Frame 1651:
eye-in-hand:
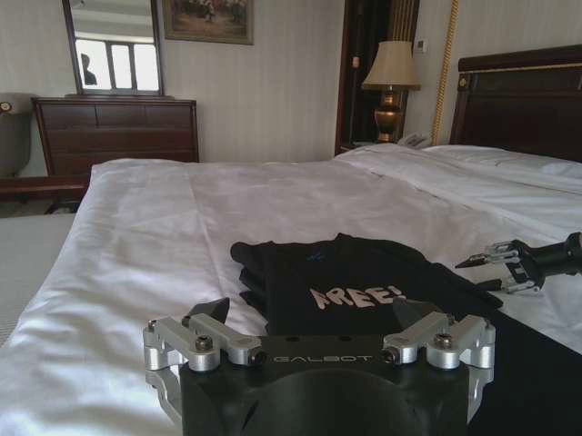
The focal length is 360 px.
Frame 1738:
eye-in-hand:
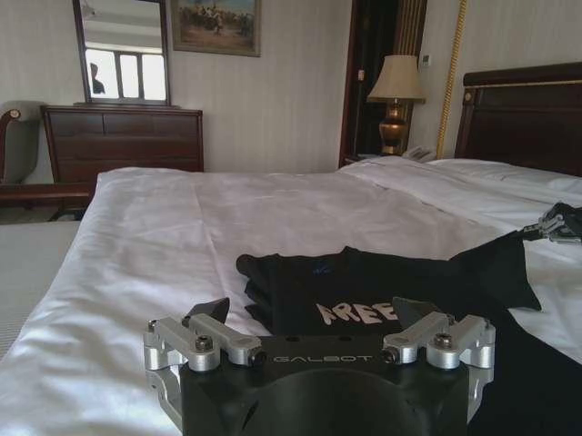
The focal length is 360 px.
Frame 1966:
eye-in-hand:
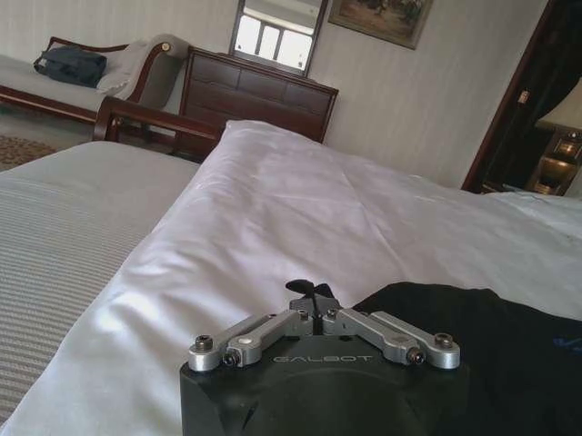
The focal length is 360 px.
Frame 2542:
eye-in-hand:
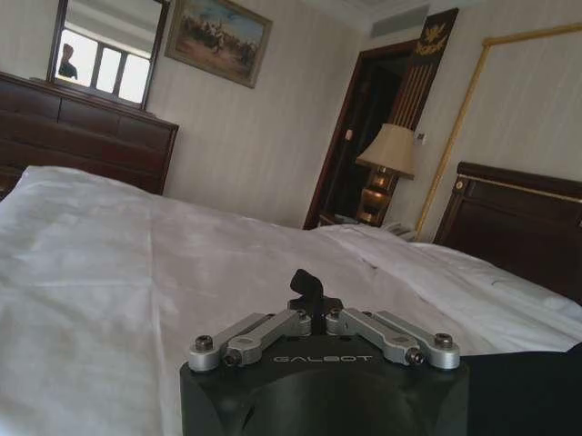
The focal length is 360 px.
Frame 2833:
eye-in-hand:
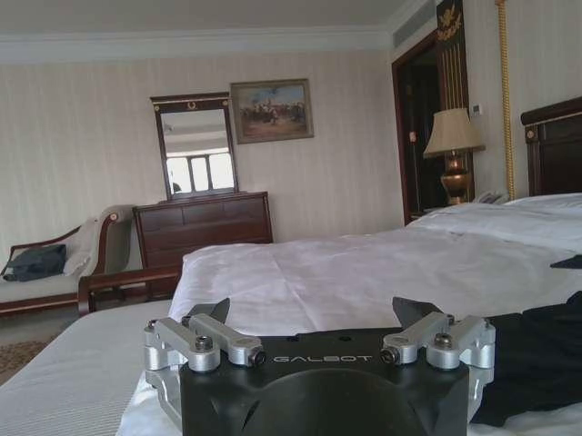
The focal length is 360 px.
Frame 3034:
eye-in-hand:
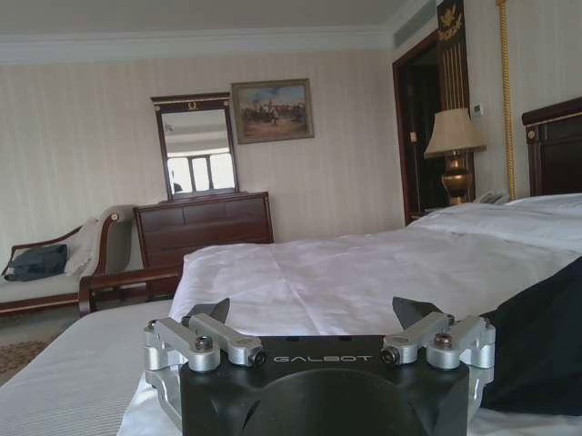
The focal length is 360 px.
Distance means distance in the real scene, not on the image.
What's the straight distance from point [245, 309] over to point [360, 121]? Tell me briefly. Best guess: 3.43 m.
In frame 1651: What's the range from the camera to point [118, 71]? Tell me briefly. Close to 3.08 m.
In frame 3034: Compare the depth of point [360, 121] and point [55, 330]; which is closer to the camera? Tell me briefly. Point [55, 330] is closer.
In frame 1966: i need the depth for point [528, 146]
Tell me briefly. It's 3.26 m away.
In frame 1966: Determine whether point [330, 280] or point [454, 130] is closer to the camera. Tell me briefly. It's point [330, 280].
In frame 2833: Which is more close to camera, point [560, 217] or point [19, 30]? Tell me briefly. Point [560, 217], by the look of it.
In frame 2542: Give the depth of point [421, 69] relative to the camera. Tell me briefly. Somewhere near 2.74 m.
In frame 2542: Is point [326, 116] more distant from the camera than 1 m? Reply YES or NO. YES
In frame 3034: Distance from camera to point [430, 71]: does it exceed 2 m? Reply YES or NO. YES
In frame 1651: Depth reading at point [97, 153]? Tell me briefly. 2.82 m from the camera.
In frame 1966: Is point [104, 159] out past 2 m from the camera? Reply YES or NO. NO
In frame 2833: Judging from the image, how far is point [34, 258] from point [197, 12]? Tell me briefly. That's roughly 2.47 m.
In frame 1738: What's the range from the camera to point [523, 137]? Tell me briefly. The camera is 1.98 m from point [523, 137].
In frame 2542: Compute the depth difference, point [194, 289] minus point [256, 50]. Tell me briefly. Looks like -2.54 m.
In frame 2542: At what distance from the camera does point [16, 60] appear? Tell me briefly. The camera is 2.57 m from point [16, 60].
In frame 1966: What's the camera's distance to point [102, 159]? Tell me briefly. 1.08 m, roughly.
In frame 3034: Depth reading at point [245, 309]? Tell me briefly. Its depth is about 0.82 m.
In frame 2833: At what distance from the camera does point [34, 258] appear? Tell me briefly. Its depth is about 2.86 m.
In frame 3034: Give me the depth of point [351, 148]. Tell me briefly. About 3.88 m from the camera.
